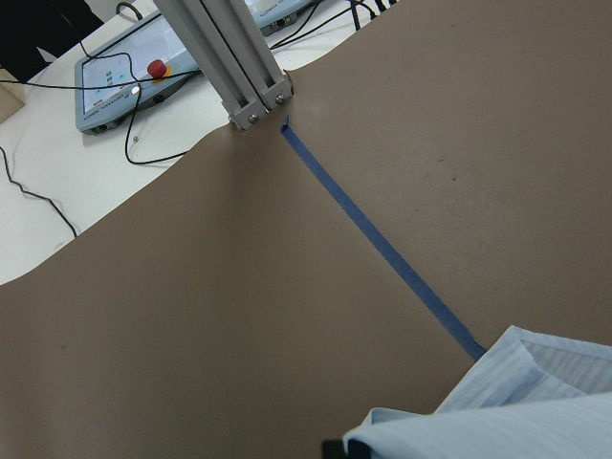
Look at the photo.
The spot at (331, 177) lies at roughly 0.378 m from the camera.
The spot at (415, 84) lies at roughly 0.395 m from the camera.
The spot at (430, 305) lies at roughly 0.290 m from the camera.
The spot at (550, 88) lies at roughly 0.341 m from the camera.
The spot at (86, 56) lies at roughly 0.845 m from the camera.
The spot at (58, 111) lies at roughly 0.840 m from the camera.
